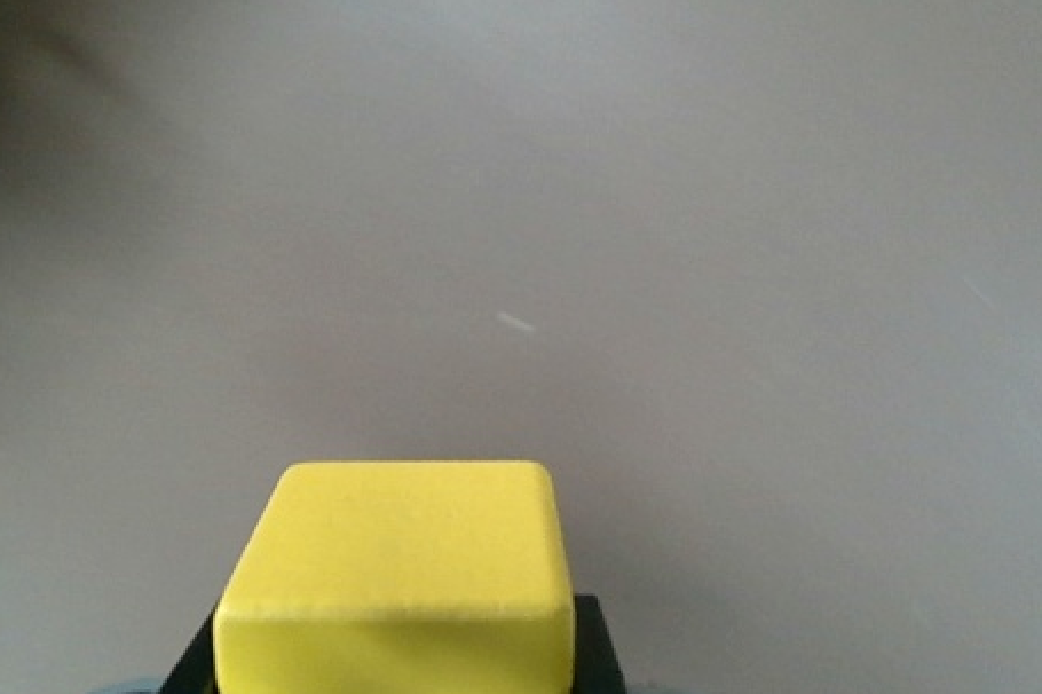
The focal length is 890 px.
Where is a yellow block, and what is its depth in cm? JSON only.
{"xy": [395, 608], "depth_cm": 12.2}
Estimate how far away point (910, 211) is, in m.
0.361
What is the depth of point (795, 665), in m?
0.397
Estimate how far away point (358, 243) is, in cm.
38.0
